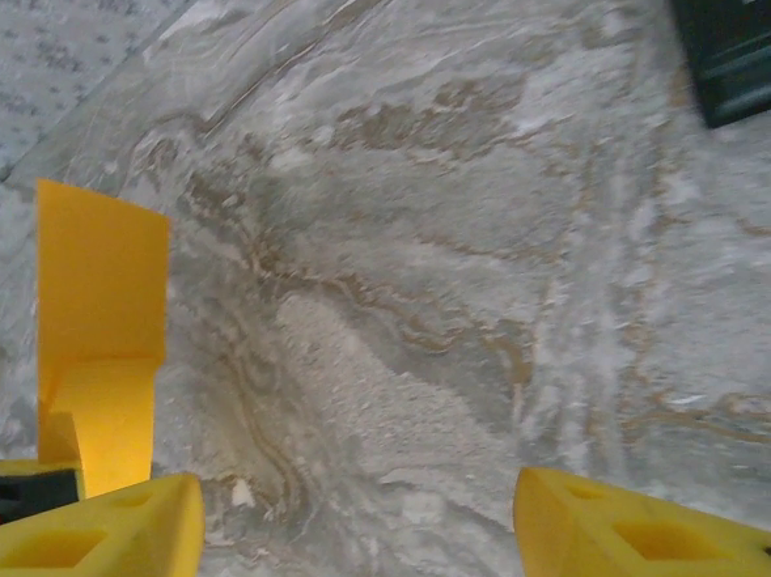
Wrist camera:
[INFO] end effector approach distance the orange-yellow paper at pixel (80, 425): 15.1 centimetres.
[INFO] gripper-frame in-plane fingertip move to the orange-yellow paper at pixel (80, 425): 14.9 centimetres left and 10.6 centimetres down.
